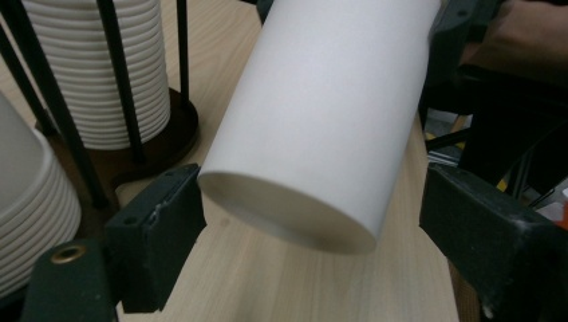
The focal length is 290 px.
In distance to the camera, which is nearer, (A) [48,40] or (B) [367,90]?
(B) [367,90]

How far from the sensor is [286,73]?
3.18 inches

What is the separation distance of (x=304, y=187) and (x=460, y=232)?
44 mm

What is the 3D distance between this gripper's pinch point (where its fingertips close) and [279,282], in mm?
82

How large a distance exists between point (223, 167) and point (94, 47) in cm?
11.8

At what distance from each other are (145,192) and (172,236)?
14mm

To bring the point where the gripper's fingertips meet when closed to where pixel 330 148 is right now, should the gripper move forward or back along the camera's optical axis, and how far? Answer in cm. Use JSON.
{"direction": "back", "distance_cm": 4.0}

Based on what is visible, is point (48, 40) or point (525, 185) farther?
point (525, 185)

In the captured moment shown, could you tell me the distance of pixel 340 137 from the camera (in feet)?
0.25

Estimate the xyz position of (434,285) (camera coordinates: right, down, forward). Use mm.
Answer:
(96, 79, 184)

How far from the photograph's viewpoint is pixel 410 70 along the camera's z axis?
0.290 feet

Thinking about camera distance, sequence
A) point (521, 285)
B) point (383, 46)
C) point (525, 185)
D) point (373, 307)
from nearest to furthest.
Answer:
point (521, 285) < point (383, 46) < point (373, 307) < point (525, 185)

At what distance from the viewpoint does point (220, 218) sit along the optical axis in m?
0.19

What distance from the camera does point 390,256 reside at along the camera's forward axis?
19.3cm

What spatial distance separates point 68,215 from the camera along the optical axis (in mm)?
142

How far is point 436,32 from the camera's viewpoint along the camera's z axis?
0.09m

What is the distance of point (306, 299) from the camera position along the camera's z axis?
16.2 centimetres

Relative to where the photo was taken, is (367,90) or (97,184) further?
(97,184)

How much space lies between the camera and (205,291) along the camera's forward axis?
6.09 inches

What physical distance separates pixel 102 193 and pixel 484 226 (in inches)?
6.88

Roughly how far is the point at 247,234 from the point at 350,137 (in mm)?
127

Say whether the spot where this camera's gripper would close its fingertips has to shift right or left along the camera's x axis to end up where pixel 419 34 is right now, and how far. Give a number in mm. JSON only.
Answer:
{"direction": "right", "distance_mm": 33}

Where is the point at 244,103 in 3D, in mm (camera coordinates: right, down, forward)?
(-12, -17, 84)

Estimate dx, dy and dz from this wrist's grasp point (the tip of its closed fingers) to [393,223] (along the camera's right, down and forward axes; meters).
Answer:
(0.070, 0.038, 0.100)

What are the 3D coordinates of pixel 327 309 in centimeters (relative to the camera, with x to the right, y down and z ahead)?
(2.4, 8.2, 16.1)

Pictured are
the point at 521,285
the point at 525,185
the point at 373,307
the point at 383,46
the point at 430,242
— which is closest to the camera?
the point at 521,285

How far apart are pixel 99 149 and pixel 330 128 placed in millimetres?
176
